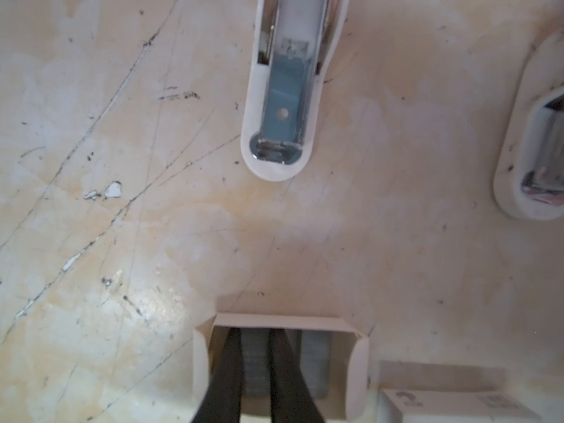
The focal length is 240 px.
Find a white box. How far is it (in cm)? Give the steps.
Position in the image: (406, 406)
Opposite edges: (379, 406), (524, 406)
Apparent size = 524 - 379 = 145 px
Real size ≈ 5.6 cm
Distance = focal length · real size / apparent size = 240 · 5.6 / 145 = 9.3 cm
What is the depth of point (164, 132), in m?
0.096
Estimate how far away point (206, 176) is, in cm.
9.7
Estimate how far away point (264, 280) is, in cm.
10.0
